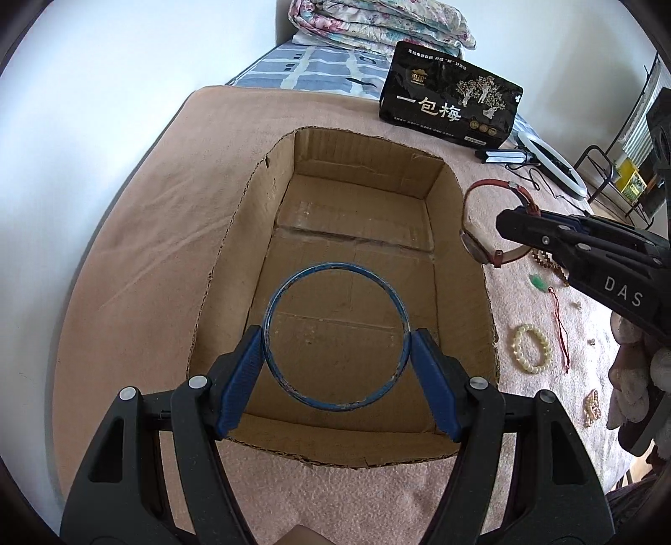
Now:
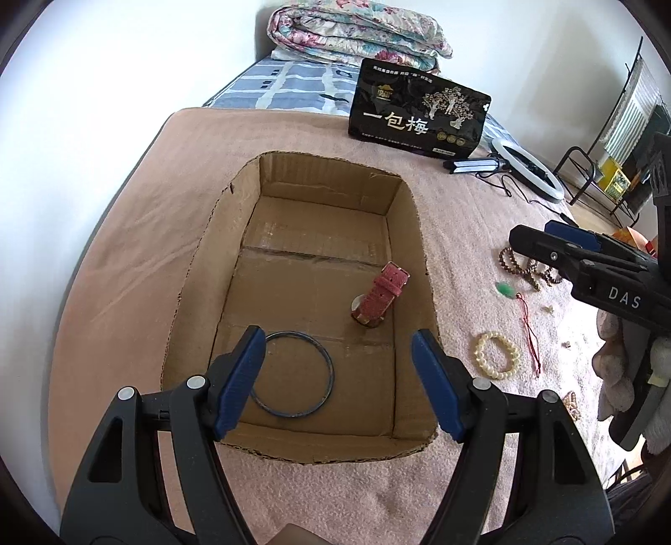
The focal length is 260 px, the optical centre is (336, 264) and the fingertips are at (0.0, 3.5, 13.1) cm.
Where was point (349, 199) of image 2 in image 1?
[388, 181]
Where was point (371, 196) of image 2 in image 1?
[412, 178]
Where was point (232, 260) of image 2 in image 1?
[265, 239]
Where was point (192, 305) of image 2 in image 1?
[224, 287]
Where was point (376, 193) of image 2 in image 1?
[417, 176]
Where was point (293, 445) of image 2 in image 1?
[331, 444]
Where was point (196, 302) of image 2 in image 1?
[224, 284]
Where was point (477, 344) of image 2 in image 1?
[514, 336]
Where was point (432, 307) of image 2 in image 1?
[485, 294]
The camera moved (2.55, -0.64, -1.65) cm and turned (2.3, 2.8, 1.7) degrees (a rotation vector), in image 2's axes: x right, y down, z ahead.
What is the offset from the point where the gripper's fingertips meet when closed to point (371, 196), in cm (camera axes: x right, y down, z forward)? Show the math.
Same point in image 1: (412, 178)
Lens distortion: too large to triangulate
Depth ≈ 28.4 cm
Right of the camera ≈ 4.0 cm
Down from the camera ≈ -7.7 cm
From the fingertips = (right, down, depth) − fingertips = (4.0, -7.7, 28.4) − (0.0, 3.5, 13.1) = (4.0, -11.2, 15.3) cm
Between the fingers? no
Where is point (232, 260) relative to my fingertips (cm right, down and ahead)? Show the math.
Same point in image 1: (265, 239)
Lens distortion: too large to triangulate
Depth ≈ 22.9 cm
Right of the camera ≈ -9.7 cm
Down from the camera ≈ -0.4 cm
From the fingertips = (right, down, depth) − fingertips = (-9.7, -0.4, 22.9) − (0.0, 3.5, 13.1) = (-9.7, -3.9, 9.8) cm
Between the fingers? no
